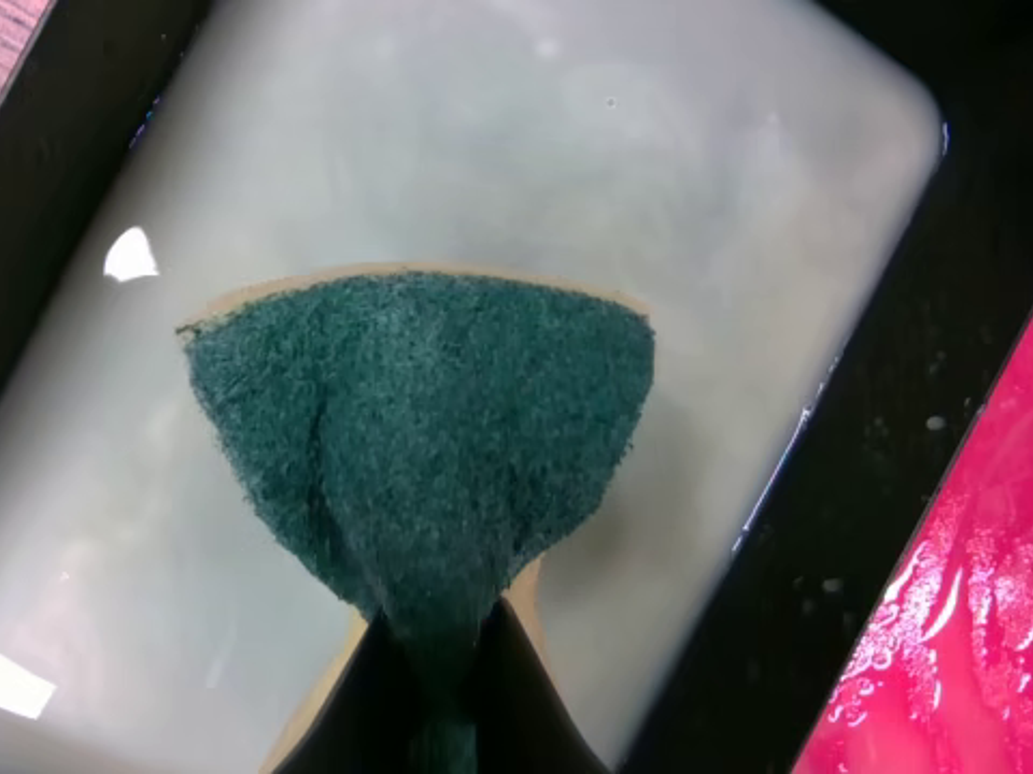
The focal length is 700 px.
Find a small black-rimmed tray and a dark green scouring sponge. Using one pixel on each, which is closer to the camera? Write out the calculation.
Small black-rimmed tray: at (1019, 63), depth ~ 15.5 cm
Dark green scouring sponge: at (420, 396), depth ~ 8.0 cm
Depths: 8.0 < 15.5
Closer to the camera: dark green scouring sponge
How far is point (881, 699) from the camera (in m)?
0.19
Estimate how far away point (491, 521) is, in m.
0.08
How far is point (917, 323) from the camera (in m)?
0.16
